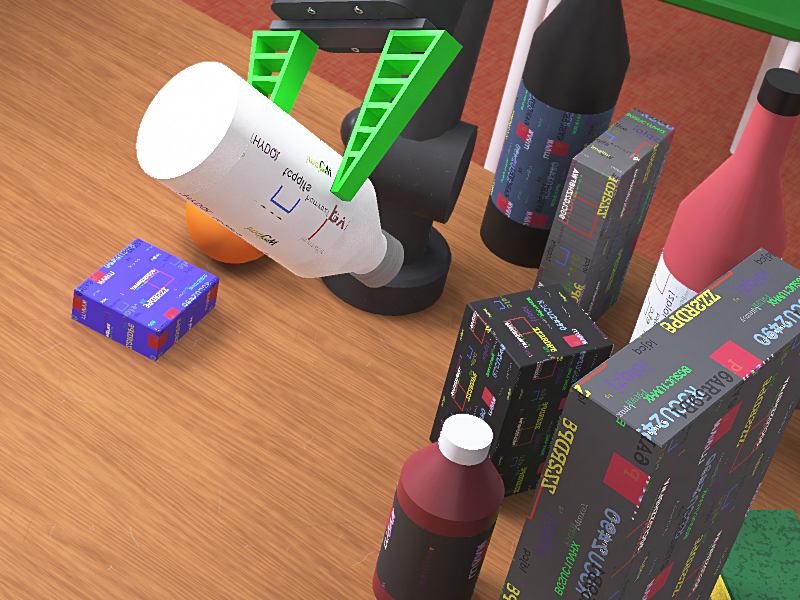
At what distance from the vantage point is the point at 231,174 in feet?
2.687

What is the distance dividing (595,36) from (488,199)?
18.6 centimetres

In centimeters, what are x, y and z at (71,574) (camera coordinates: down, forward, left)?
(16.9, 106.2, 20.2)

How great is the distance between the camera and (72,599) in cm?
104.7

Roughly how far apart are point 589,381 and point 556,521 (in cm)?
8.5

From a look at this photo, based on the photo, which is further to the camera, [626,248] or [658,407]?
[626,248]

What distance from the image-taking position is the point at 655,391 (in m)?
0.855

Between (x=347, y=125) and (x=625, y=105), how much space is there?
5.666 ft

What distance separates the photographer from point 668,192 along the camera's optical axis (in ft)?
9.552

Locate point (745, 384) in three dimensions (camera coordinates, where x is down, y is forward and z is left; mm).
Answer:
(43, 882, -176)

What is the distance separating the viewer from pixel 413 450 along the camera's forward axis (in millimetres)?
1205

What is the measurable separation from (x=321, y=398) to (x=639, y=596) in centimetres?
34.7

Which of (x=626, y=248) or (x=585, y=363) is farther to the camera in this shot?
(x=626, y=248)

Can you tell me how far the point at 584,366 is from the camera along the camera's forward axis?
44.56 inches

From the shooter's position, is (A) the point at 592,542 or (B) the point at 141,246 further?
(B) the point at 141,246

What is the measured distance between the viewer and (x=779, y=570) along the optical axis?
1141 millimetres

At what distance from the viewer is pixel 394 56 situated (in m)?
0.871

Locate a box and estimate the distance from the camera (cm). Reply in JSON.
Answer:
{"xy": [520, 374], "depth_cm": 110.2}
